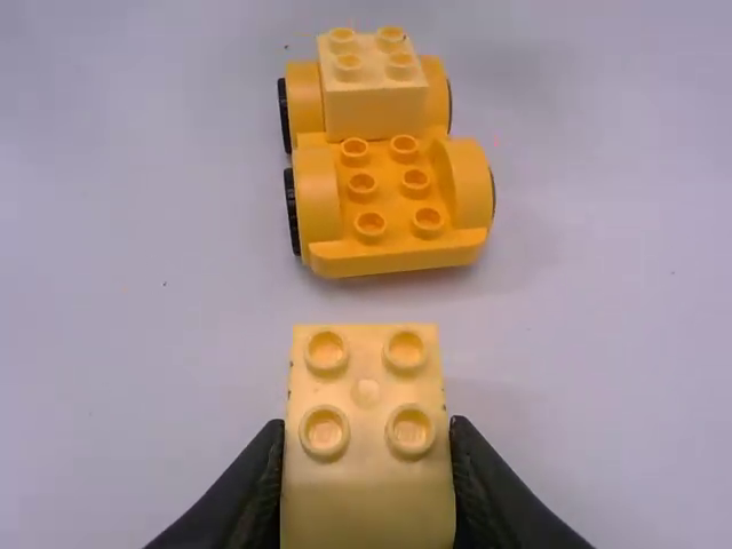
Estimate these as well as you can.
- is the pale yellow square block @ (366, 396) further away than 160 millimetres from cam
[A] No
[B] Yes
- [A] No
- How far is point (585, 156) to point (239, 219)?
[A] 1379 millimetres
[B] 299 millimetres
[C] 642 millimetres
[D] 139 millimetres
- [D] 139 millimetres
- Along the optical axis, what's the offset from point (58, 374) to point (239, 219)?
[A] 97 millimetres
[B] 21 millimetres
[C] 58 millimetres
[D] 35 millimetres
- [D] 35 millimetres
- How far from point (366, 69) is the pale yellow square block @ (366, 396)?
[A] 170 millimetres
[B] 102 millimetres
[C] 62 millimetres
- [B] 102 millimetres
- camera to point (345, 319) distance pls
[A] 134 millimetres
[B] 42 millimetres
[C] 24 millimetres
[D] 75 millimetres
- [A] 134 millimetres
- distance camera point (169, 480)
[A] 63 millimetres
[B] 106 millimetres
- [B] 106 millimetres
